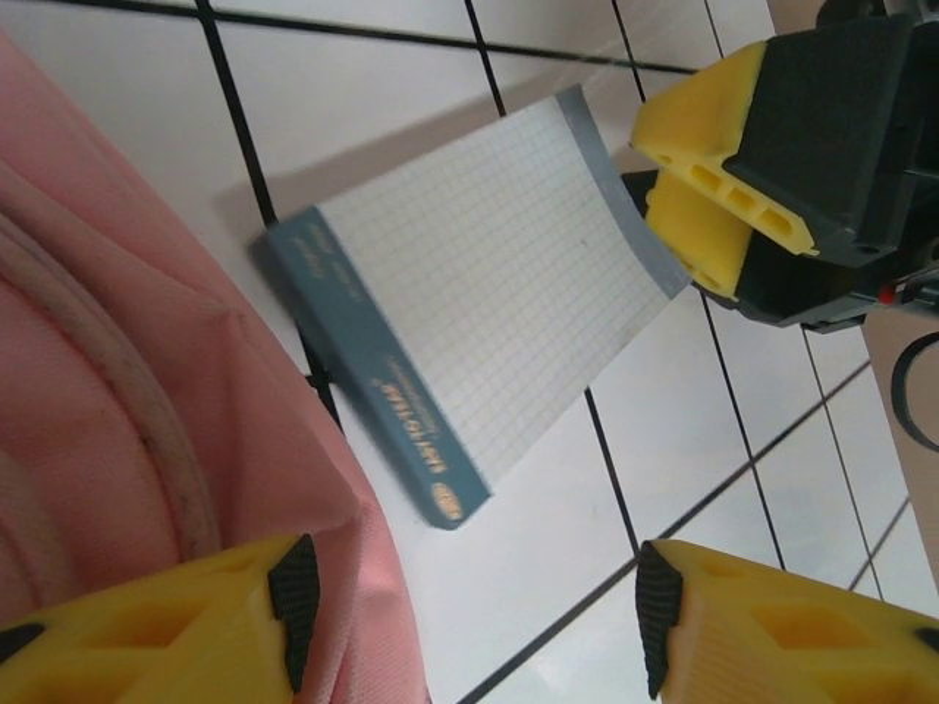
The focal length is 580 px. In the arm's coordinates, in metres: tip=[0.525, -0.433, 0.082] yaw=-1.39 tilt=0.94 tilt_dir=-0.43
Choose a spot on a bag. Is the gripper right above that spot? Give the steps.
Bag: at (167, 439)
Where the gripper would land: (346, 550)
Gap right in the image ≈ -0.036 m
Gap up in the image ≈ 0.023 m
Image right, in the arm's axes = (cos(yaw), sin(yaw)) = (cos(-1.39), sin(-1.39)) = (0.180, -0.984)
Image up, in the arm's axes = (-sin(yaw), cos(yaw)) = (0.984, 0.180)
Move = gap right × image right + gap up × image up = -0.036 × (0.180, -0.984) + 0.023 × (0.984, 0.180) = (0.016, 0.040) m
Target = tip + move = (0.525, -0.433) + (0.016, 0.040) = (0.541, -0.393) m
Distance to move = √(0.016² + 0.040²) = 0.043 m
Lined up (within 0.02 m)? 0.043 ≥ 0.02, so no
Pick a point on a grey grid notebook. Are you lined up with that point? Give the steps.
Grey grid notebook: at (503, 253)
Where the gripper would land: (346, 550)
Gap right in the image ≈ 0.054 m
Gap up in the image ≈ 0.090 m
Image right, in the arm's axes = (cos(yaw), sin(yaw)) = (cos(-1.39), sin(-1.39)) = (0.180, -0.984)
Image up, in the arm's axes = (-sin(yaw), cos(yaw)) = (0.984, 0.180)
Move = gap right × image right + gap up × image up = 0.054 × (0.180, -0.984) + 0.090 × (0.984, 0.180) = (0.098, -0.037) m
Target = tip + move = (0.525, -0.433) + (0.098, -0.037) = (0.623, -0.470) m
Distance to move = √(0.098² + (-0.037)²) = 0.105 m
Lined up (within 0.02 m)? 0.105 ≥ 0.02, so no
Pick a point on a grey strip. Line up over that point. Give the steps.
Grey strip: at (650, 250)
Where the gripper would land: (346, 550)
Gap right in the image ≈ 0.129 m
Gap up in the image ≈ 0.111 m
Image right, in the arm's axes = (cos(yaw), sin(yaw)) = (cos(-1.39), sin(-1.39)) = (0.180, -0.984)
Image up, in the arm's axes = (-sin(yaw), cos(yaw)) = (0.984, 0.180)
Move = gap right × image right + gap up × image up = 0.129 × (0.180, -0.984) + 0.111 × (0.984, 0.180) = (0.132, -0.107) m
Target = tip + move = (0.525, -0.433) + (0.132, -0.107) = (0.657, -0.540) m
Distance to move = √(0.132² + (-0.107)²) = 0.170 m
Lined up before moving (within 0.02 m)? 0.170 ≥ 0.02, so no
